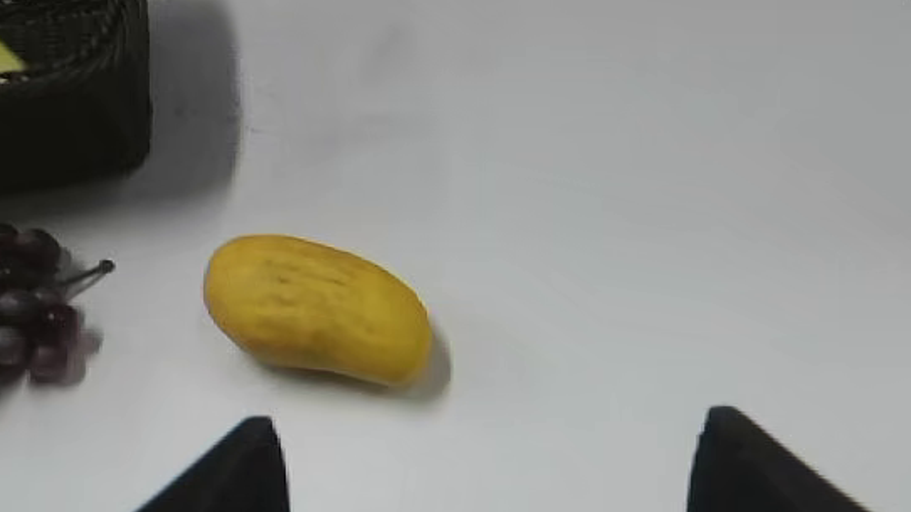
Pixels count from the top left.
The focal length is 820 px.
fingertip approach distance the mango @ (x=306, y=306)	23 centimeters
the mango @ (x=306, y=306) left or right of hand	Left
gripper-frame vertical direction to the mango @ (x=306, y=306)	Down
